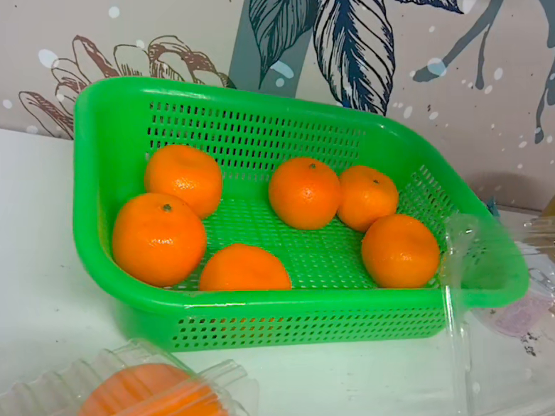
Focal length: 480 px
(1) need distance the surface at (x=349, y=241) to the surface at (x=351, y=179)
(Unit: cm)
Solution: 6.4 cm
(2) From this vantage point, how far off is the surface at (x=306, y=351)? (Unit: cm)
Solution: 40.4 cm
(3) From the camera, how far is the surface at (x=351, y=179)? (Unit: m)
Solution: 0.535 m
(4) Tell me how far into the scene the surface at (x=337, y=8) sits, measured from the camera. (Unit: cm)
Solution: 55.3 cm
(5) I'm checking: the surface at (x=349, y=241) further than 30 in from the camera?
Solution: no
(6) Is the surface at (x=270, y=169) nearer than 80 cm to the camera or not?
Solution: yes
